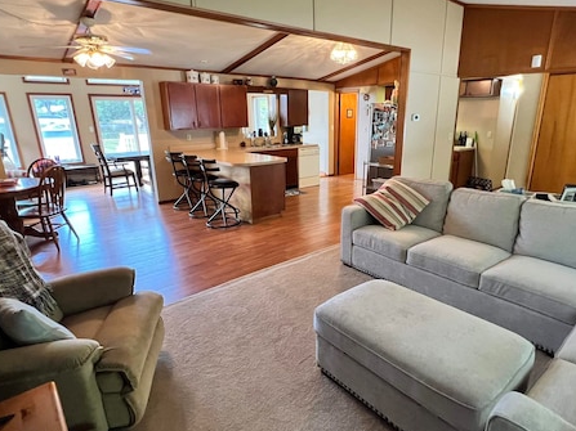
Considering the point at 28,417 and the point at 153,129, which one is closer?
the point at 28,417

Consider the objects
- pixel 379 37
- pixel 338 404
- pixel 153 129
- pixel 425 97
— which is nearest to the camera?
pixel 338 404

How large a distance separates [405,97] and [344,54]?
108 cm

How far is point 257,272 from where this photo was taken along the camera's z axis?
10.9 ft

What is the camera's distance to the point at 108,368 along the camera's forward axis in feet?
5.00

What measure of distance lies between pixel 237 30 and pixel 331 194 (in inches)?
126

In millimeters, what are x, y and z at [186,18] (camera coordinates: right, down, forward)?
(-1114, -2199, 3982)

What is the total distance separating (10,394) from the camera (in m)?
1.40

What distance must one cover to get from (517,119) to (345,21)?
2970 millimetres

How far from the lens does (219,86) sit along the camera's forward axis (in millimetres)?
6299

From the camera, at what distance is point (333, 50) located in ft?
17.2

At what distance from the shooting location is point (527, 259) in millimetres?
2334

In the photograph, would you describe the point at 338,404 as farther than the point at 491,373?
Yes

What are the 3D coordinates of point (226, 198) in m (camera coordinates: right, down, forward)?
(-0.93, -0.25, 5.43)

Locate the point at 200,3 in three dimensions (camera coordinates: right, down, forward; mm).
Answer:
(-631, -1565, 2622)

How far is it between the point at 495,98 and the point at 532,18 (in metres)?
1.96

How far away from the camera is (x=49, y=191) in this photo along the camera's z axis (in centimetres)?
432

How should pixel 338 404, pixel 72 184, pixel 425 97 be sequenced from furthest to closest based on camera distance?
1. pixel 72 184
2. pixel 425 97
3. pixel 338 404

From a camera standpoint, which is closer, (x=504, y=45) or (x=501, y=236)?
(x=501, y=236)

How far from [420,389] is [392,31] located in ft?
13.1

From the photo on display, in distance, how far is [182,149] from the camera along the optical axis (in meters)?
6.42

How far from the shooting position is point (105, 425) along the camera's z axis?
160 cm

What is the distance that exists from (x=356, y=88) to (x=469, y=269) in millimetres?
6156
